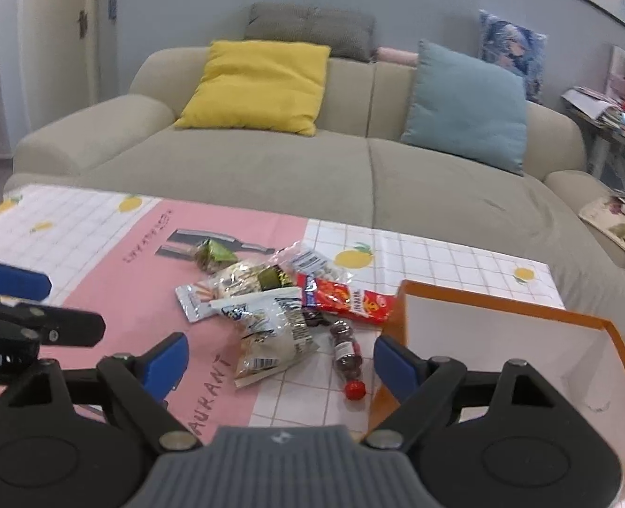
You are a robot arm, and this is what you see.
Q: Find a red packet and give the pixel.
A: (344, 299)
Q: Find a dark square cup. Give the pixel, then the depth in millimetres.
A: not in the image
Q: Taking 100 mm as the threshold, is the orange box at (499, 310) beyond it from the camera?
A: yes
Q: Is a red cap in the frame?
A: yes
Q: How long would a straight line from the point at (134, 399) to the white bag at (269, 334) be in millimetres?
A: approximately 276 mm
